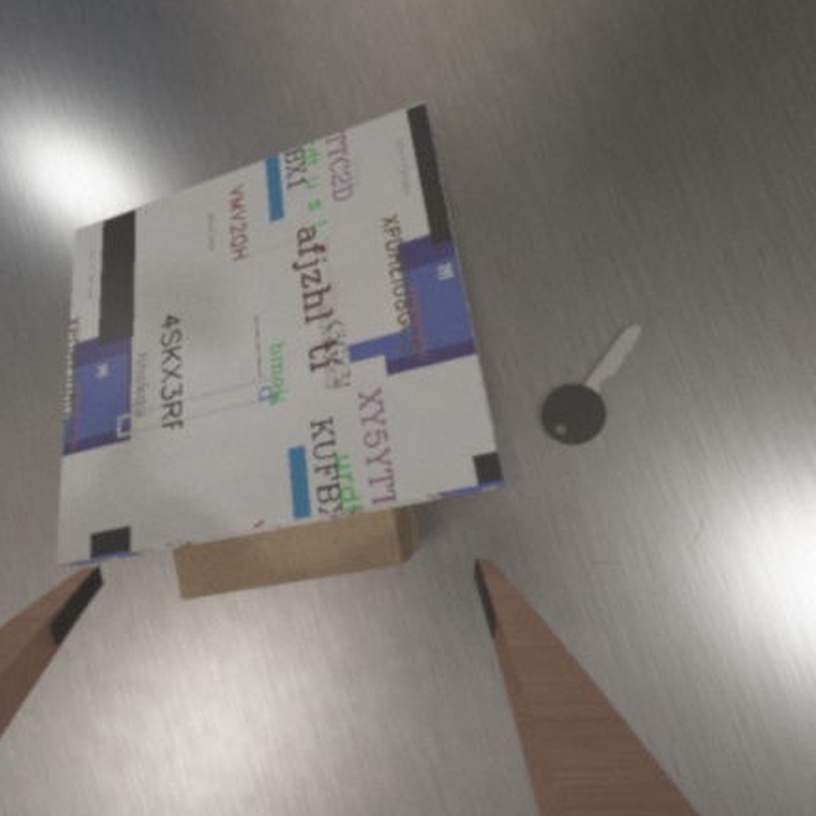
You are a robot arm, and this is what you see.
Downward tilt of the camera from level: 78°
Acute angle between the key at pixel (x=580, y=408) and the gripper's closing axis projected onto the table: 69°
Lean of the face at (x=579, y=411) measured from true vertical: 90°
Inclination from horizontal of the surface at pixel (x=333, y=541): 0°
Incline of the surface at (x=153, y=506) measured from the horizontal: 16°
